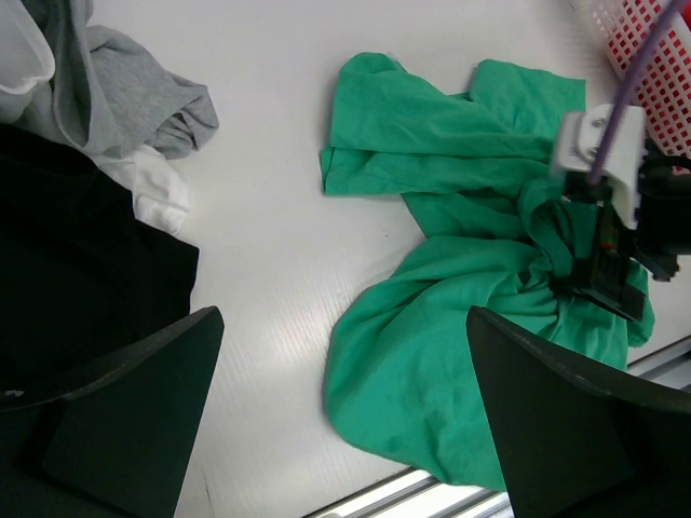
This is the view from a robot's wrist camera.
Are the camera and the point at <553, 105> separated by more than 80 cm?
no

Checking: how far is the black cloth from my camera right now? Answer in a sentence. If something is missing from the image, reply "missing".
That's 30 cm.

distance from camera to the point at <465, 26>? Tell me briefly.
Around 48 cm.

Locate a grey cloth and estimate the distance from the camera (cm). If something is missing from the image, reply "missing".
<130, 91>, 33 cm

